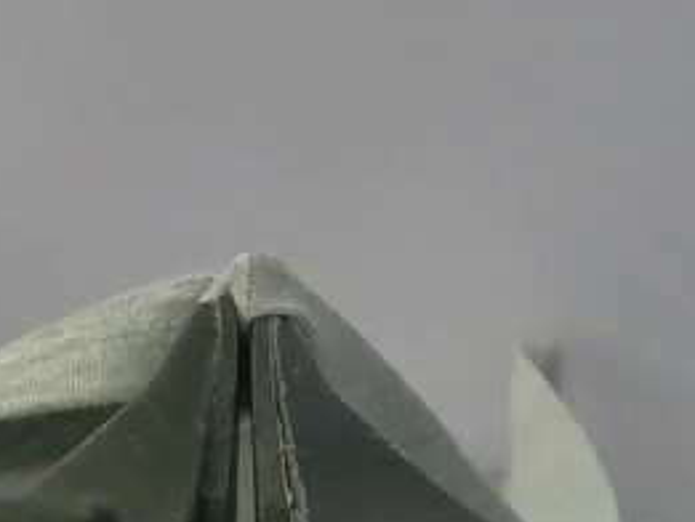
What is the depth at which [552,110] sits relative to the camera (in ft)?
1.605

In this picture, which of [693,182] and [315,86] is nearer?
[693,182]

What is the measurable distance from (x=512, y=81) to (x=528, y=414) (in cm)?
19.7

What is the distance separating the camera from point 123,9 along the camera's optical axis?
1.761ft

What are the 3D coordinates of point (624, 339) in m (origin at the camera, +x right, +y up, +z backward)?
(0.139, -0.039, -0.547)

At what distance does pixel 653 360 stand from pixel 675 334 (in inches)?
0.83

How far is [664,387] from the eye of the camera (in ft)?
1.821

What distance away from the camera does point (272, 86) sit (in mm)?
533

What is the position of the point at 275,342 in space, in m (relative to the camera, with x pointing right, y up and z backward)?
(-0.009, -0.010, -0.125)

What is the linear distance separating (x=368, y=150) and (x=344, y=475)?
1.491 ft

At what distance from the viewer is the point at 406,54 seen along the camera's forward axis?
0.499 m

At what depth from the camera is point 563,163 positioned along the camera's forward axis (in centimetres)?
50.3

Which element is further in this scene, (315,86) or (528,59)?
(315,86)

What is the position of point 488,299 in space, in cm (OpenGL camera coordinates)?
(7.3, -2.0, -56.2)

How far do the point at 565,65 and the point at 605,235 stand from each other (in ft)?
0.295

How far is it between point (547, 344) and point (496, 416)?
0.062 m

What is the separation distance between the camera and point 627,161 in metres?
0.492

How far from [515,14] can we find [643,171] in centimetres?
9.4

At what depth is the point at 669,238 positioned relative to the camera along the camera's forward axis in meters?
0.507

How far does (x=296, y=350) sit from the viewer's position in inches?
4.90
